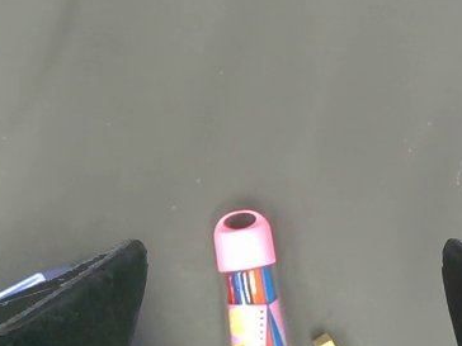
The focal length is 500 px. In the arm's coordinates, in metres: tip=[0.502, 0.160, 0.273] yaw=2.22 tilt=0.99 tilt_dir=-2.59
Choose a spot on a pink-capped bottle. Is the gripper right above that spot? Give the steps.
Pink-capped bottle: pixel (245, 247)
Spot straight below the gripper: (250, 242)
Gap right in the picture ≈ -0.003 m
Gap up in the picture ≈ -0.004 m
Picture right, in the arm's axes = (cos(yaw), sin(yaw)) = (cos(2.22), sin(2.22)) = (-0.605, 0.797)
Picture up, in the arm's axes = (-sin(yaw), cos(yaw)) = (-0.797, -0.605)
Move = gap right × picture right + gap up × picture up = -0.003 × (-0.605, 0.797) + (-0.004) × (-0.797, -0.605) = (0.005, 0.000) m
Goal = tip + move = (0.502, 0.160) + (0.005, 0.000) = (0.507, 0.160) m
Length of the move = √(0.005² + 0.000²) = 0.005 m
Lined up (within 0.02 m)? 0.005 < 0.02, so yes
